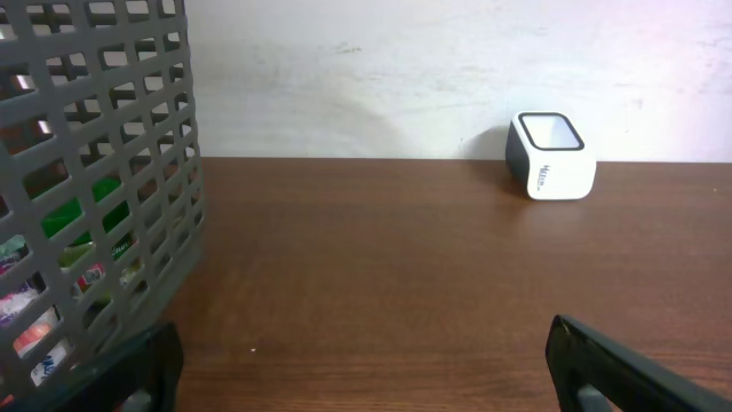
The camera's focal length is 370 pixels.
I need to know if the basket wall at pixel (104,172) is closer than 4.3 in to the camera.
no

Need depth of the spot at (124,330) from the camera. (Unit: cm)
about 25.6 cm

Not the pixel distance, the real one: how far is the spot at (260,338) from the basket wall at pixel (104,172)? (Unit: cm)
about 16.8 cm

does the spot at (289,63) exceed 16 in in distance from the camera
yes

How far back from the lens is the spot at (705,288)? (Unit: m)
about 0.353 m

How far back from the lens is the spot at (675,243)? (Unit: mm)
about 416 mm

